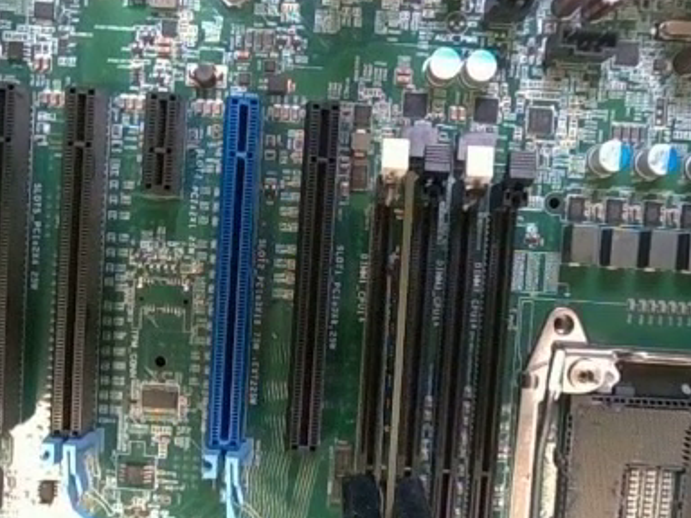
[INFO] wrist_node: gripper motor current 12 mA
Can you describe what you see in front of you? I see a green computer circuit board with several long vertical slots, mostly black with one blue. To the right are memory slots with white and dark latches, and part of a metal-framed CPU socket is in the lower right corner. Small electronic components are spread across the board.
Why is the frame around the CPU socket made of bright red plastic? It isn't; it's silvery metal.
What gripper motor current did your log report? 12 mA
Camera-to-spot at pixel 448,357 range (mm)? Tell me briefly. The depth at the spot at pixel 448,357 is 186 mm.
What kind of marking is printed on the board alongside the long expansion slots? Small white lettering
